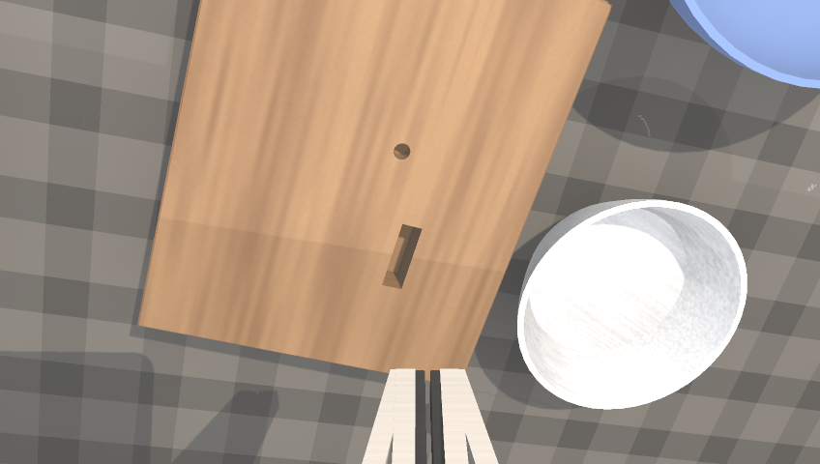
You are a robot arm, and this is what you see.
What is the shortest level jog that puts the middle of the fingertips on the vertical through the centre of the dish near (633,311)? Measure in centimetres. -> 7.9
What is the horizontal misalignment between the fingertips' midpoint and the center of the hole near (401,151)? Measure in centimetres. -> 1.5
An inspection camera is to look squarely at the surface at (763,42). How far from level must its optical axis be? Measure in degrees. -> 32
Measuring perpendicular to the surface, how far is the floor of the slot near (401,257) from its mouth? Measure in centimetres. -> 1.0
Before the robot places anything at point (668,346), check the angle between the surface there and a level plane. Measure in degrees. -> 68
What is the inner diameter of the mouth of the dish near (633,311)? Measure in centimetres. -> 6.3
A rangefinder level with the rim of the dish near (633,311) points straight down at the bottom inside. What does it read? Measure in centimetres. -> 1.8
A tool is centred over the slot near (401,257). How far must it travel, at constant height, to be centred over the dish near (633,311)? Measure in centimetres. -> 6.9
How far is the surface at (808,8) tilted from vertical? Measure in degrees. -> 49
